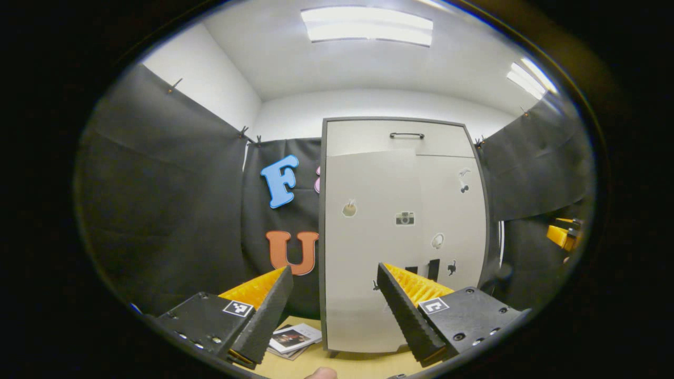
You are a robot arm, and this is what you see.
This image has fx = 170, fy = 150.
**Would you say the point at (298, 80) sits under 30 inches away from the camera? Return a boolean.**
False

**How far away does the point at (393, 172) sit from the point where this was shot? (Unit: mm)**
447 millimetres or so.

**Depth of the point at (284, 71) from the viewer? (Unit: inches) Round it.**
Roughly 55 inches.

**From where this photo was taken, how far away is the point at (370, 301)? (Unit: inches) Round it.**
Maybe 14 inches.

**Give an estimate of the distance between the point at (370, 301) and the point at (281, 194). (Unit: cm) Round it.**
roughly 75 centimetres

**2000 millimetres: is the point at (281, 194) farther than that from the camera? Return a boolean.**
False

